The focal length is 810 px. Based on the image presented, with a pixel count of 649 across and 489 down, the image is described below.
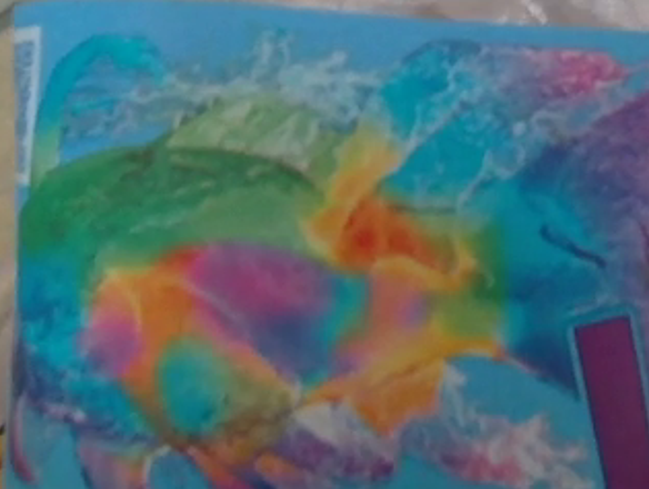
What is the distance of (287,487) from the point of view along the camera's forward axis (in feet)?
0.18

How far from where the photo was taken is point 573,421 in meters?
0.06

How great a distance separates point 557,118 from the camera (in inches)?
2.01

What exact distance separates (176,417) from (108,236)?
0.01 meters

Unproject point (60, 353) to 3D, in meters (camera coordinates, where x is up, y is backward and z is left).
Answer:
(-0.007, -0.057, 0.018)

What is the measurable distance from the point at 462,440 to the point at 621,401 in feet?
0.04

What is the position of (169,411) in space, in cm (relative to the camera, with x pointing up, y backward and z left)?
(-1.1, -5.7, 1.0)

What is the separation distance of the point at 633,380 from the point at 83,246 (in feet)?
0.13

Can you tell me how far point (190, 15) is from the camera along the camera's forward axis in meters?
0.05

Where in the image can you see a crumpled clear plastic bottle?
(394, 263)

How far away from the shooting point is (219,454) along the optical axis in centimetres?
5.7

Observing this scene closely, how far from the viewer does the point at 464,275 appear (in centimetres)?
5.3

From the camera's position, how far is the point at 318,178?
0.173ft

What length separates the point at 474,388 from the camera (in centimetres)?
5.5
